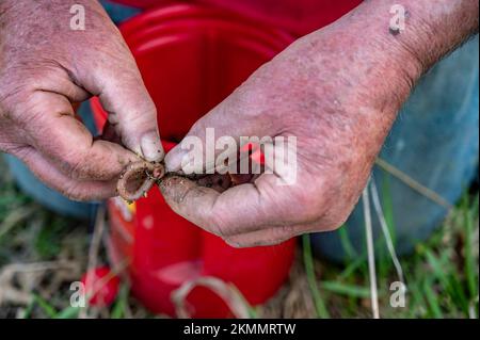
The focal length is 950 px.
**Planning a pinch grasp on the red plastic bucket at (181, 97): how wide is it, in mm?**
About 172 mm across.

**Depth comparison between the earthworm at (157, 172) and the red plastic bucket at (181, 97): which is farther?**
The red plastic bucket is more distant.

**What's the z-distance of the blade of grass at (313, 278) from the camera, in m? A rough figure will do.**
Its depth is about 0.77 m.

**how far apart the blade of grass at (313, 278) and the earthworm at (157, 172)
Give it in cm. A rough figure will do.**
Around 24 cm, point to point.

